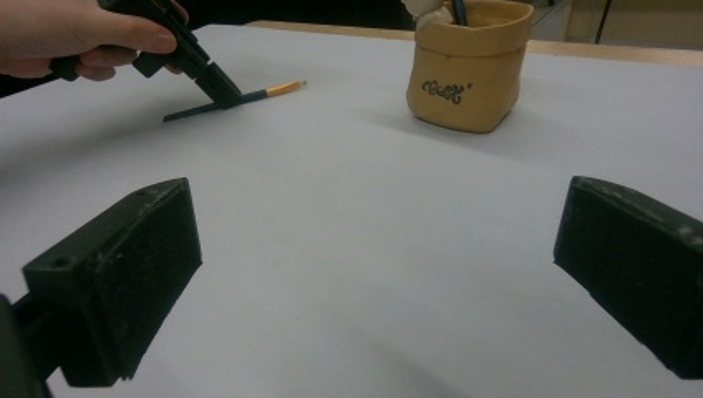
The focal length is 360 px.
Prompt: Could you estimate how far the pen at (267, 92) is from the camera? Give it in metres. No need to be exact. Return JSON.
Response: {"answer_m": 0.38}

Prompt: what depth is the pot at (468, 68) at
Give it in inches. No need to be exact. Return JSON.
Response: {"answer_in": 10}

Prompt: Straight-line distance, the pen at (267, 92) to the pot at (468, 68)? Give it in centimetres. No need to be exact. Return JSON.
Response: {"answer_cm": 21}

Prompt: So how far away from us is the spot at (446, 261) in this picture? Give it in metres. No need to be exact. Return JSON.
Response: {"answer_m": 0.18}

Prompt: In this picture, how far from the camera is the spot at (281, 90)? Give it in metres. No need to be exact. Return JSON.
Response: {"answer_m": 0.38}

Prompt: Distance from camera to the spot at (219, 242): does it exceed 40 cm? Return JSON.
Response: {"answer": false}

